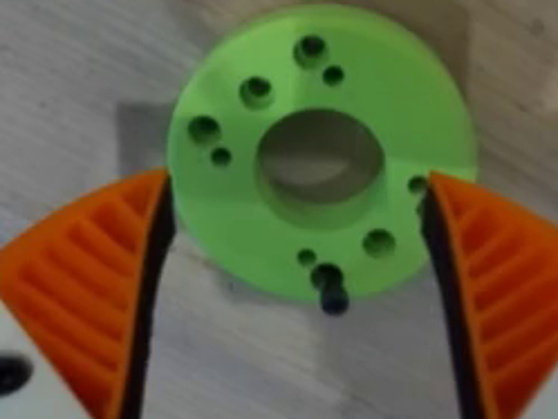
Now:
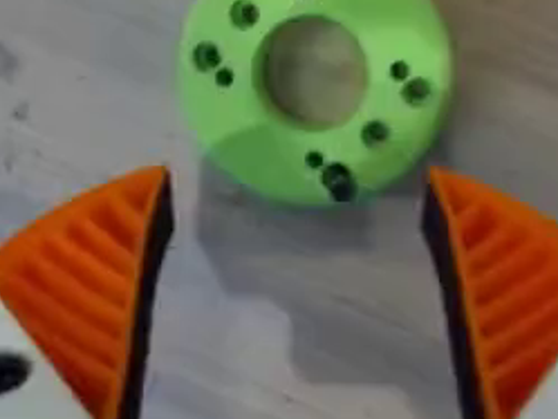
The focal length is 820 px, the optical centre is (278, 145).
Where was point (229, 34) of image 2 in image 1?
[235, 111]
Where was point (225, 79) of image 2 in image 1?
[222, 158]
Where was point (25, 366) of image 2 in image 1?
on the gripper
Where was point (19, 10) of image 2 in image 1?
out of view
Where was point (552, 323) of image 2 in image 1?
on the gripper
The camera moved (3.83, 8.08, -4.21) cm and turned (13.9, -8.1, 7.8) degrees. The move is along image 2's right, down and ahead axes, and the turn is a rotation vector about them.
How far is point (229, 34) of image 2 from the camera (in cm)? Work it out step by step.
Match in image 1: (235, 111)
Lens distortion: small
Corrected for the turn = (235, 111) rotated by (-13.9, 8.1, -7.8) degrees = (361, 310)
Disparity in y = 310 − 34 = 276 px
Pixels from centre = 310 − 145 = 165 px
Depth = (focal length × move down − pixels from centre × move ahead) / disparity = (820 × 8.08 − 165 × (-4.21)) / 276 = (6625.6 − (-694.65)) / 276 = 7320.25 / 276 = 26.5 cm
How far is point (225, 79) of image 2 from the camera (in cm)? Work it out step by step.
Match in image 1: (222, 158)
Lens distortion: small
Corrected for the turn = (222, 158) rotated by (-13.9, 8.1, -7.8) degrees = (355, 361)
Disparity in y = 361 − 79 = 282 px
Pixels from centre = 361 − 145 = 216 px
Depth = (focal length × move down − pixels from centre × move ahead) / disparity = (820 × 8.08 − 216 × (-4.21)) / 282 = (6625.6 − (-909.36)) / 282 = 7534.96 / 282 = 26.7 cm
